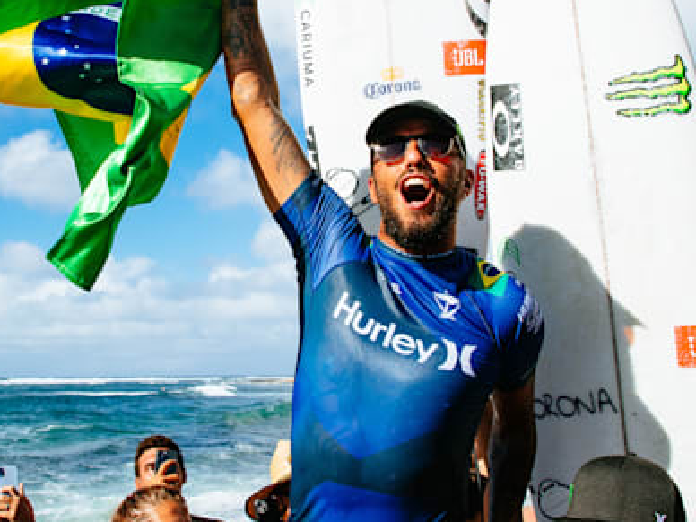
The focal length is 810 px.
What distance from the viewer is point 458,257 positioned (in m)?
2.58

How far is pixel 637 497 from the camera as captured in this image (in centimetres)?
213

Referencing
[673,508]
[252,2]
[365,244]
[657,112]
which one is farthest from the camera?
[657,112]

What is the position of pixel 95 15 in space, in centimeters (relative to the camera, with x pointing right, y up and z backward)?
(-98, 96, -310)

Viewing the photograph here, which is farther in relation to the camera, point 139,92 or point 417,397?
point 139,92

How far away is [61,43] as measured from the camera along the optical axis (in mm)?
3024

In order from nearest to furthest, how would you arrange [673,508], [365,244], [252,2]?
[673,508], [365,244], [252,2]

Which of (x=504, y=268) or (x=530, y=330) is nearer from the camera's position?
(x=530, y=330)

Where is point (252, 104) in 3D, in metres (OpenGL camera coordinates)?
(-0.32, 0.52, -2.68)

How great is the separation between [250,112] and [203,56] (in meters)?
0.42

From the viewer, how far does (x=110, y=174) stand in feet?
9.00

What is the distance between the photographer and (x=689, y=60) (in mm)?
3903

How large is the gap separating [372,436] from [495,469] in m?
0.66

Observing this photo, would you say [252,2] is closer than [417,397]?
No

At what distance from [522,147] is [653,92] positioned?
643 mm

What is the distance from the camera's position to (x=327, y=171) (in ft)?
13.5

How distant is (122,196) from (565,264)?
204 centimetres

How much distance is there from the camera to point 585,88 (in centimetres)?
384

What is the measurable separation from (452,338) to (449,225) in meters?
0.39

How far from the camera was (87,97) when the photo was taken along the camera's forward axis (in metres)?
3.03

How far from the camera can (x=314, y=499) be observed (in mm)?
2290

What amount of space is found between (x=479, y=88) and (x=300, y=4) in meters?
1.12

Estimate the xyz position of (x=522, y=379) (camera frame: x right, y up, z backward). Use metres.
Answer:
(0.54, -0.37, -2.57)
